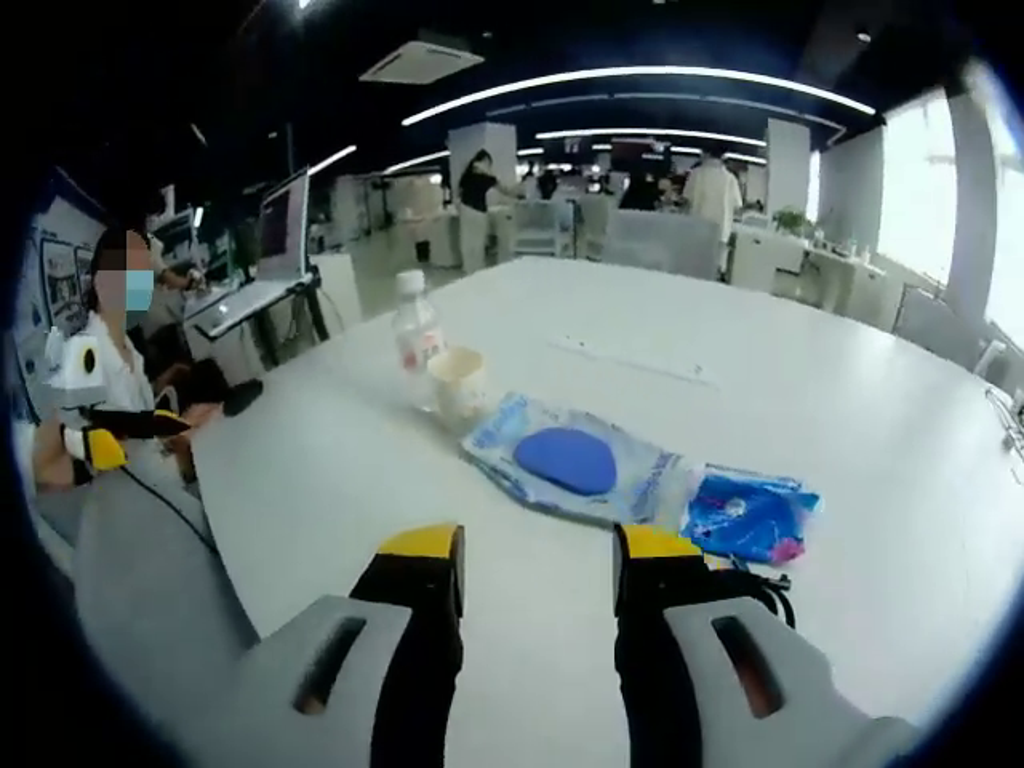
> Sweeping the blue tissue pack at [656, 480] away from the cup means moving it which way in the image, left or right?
right
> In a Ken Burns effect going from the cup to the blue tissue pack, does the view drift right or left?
right
